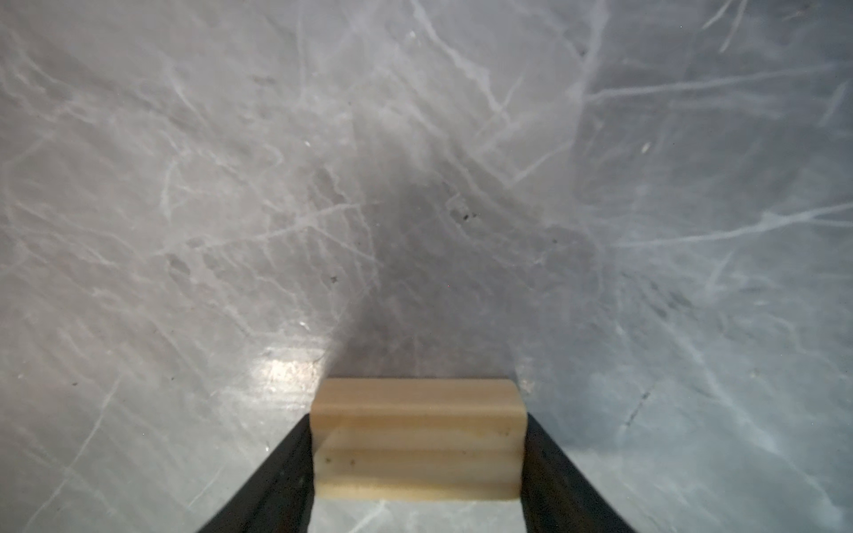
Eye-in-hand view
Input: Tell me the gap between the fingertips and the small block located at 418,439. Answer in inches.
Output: 0.6
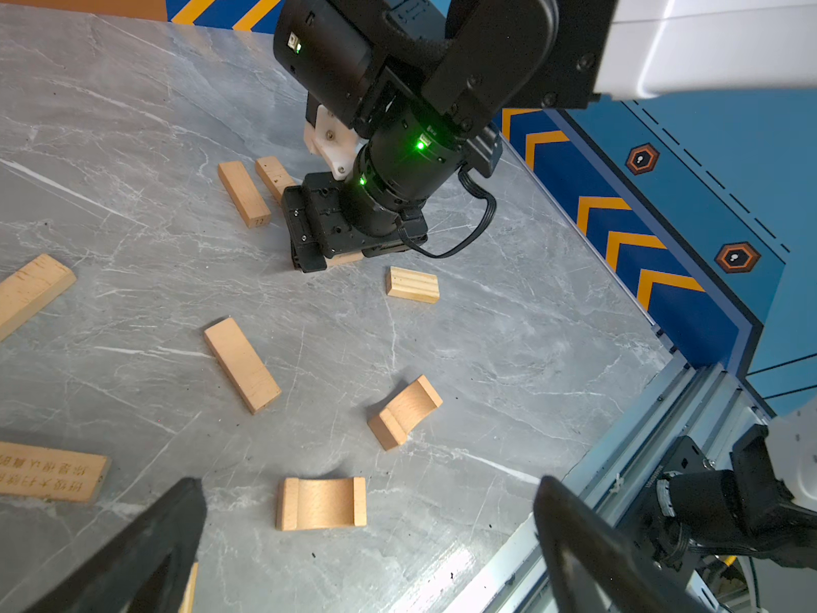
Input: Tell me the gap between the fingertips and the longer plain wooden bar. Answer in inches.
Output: 8.3
